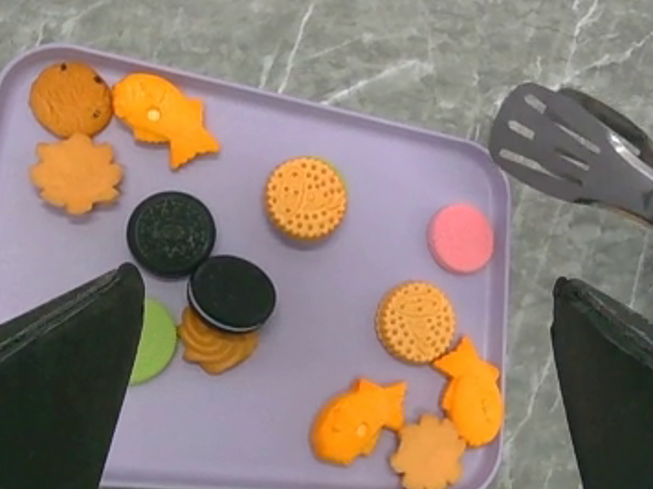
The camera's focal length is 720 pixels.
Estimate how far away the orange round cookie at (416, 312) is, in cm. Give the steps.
Actual span ~ 4.7 cm
Edge pixels: (416, 282), (416, 363)
Span in the image = 363 - 282 = 81 px
Distance from the camera = focal length * actual span / span in the image = 720 * 4.7 / 81 = 41.8 cm
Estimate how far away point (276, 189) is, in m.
0.404
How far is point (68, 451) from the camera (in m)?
0.114
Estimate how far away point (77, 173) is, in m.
0.368
